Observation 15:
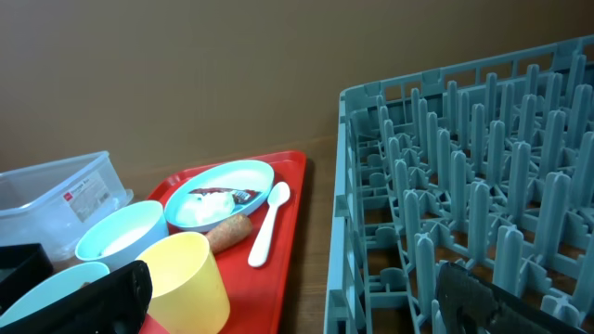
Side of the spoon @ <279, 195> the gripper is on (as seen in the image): right
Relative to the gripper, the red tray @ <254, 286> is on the left.
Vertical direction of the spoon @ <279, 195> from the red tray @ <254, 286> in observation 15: up
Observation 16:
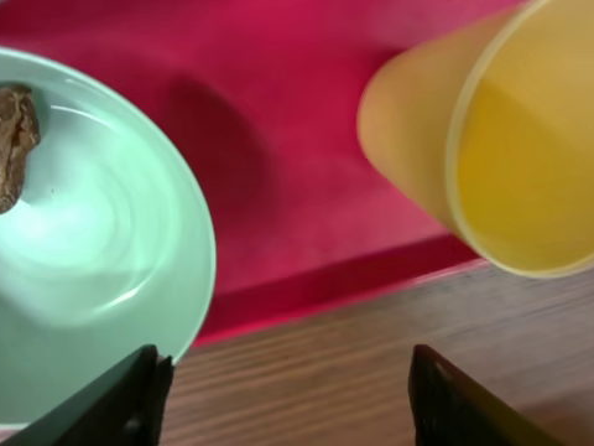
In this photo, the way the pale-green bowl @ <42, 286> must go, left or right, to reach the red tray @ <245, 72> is right.
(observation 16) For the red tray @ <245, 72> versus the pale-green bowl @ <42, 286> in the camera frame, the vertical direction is up.
